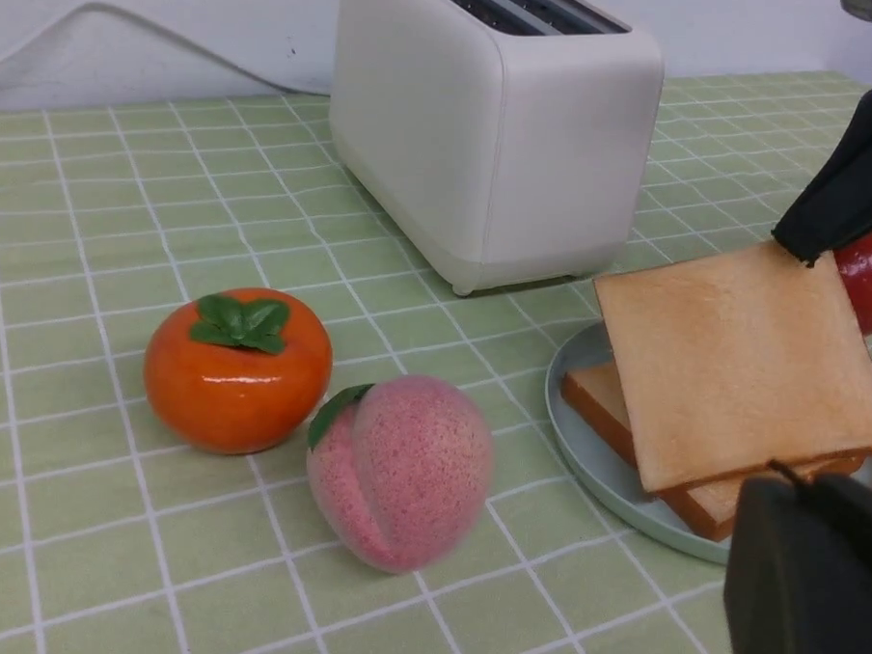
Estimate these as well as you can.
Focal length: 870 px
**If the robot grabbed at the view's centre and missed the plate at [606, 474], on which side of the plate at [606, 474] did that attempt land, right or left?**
left

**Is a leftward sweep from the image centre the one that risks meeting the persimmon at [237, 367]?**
yes

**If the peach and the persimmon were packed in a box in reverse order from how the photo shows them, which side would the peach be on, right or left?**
left

